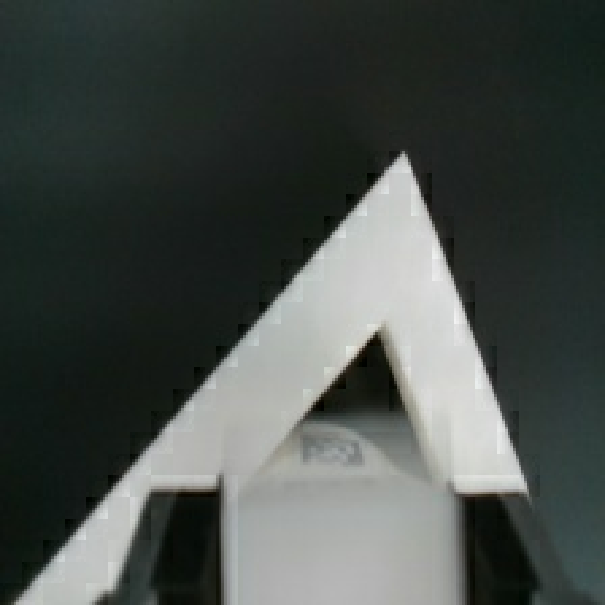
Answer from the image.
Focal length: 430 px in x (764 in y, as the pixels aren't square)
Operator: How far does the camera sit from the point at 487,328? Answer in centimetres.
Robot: About 15.8 centimetres.
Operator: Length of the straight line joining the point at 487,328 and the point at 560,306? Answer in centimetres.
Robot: About 2.7 centimetres.
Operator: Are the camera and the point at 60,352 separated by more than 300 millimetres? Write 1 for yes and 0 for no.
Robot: 0
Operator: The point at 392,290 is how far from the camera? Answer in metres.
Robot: About 0.128 metres.
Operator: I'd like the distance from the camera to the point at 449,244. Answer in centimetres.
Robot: About 15.7 centimetres.
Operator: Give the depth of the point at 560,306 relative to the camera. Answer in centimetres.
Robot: About 15.9 centimetres.
